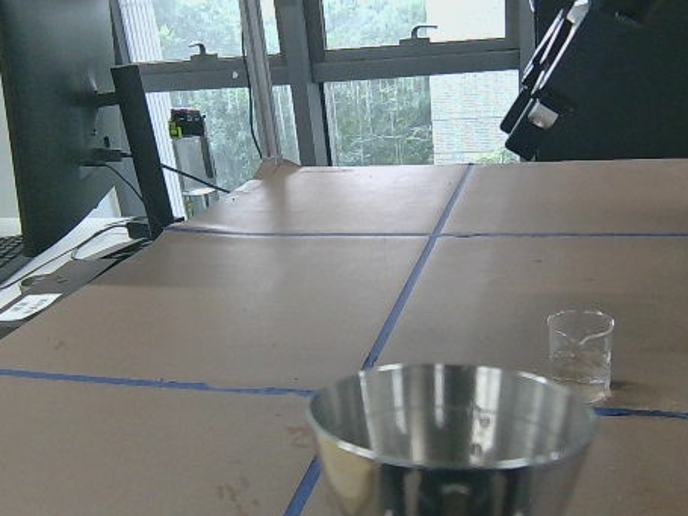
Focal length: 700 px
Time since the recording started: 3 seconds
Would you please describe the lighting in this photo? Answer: Daylight comes in through the windows at the back, leaving the view outside quite bright.
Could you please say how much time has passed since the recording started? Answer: 3 seconds
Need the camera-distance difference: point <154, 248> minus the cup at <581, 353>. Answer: 0.463 m
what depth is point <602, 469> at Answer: 0.453 m
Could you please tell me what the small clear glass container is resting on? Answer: It is resting on a brown surface marked with blue lines.
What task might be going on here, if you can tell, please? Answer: Possibly handling or pouring between containers, but it's unclear
